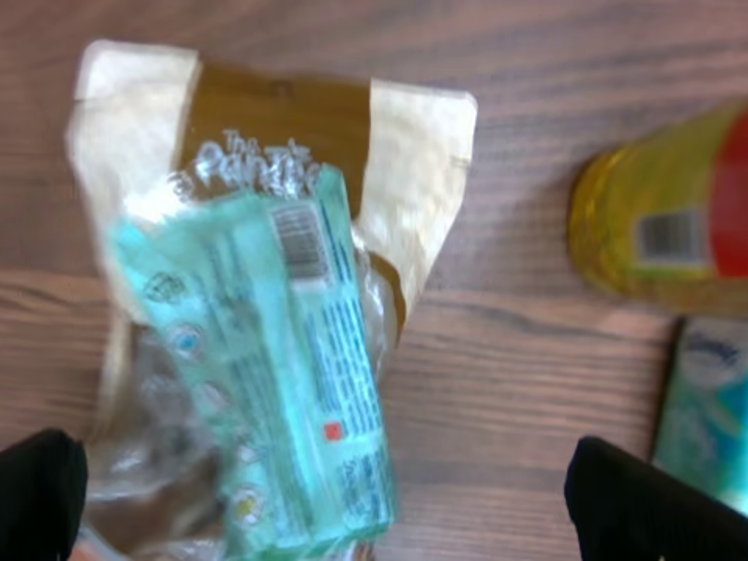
Question: What's the camera's distance to the label at pixel <242, 270>? Measure in meters. Tell me briefly.
Answer: Maybe 0.159 metres.

Question: Should the TCP slide left or right to align with the label at pixel <242, 270>? Tell me briefly.
Answer: Confirmed: left.

